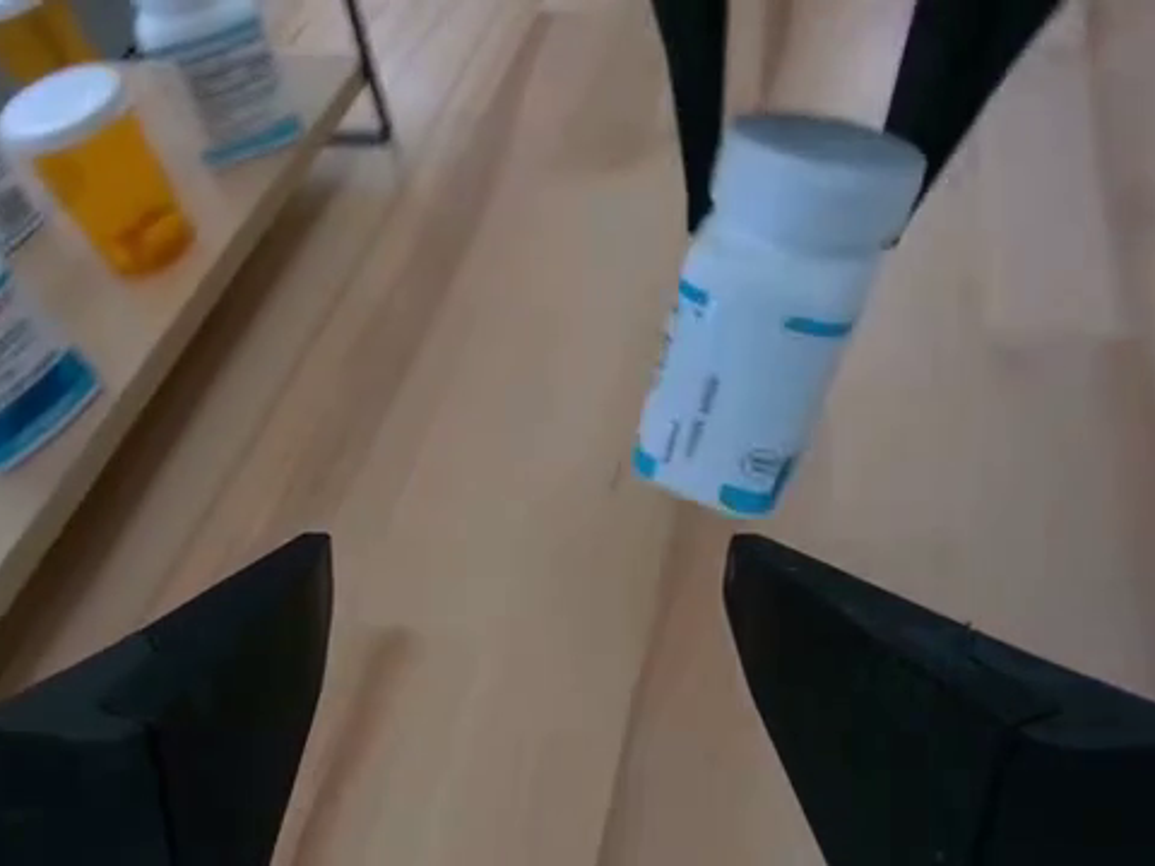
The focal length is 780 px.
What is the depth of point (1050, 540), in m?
0.226
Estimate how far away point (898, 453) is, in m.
0.252
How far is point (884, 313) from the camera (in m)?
0.287
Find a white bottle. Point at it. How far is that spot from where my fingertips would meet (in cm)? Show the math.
Where the fingertips would meet: at (544, 577), depth ≈ 11.0 cm
White bottle: at (763, 313), depth ≈ 16.2 cm
Forward = object depth − fingertip depth = 16.2 − 11.0 = 5.2 cm
Right of the fingertips ≈ 5.1 cm
Down from the fingertips ≈ -4.6 cm
Straight-line distance = √(forward² + right² + down²) = √(5.2² + 5.1² + (-4.6)²) = 8.6 cm
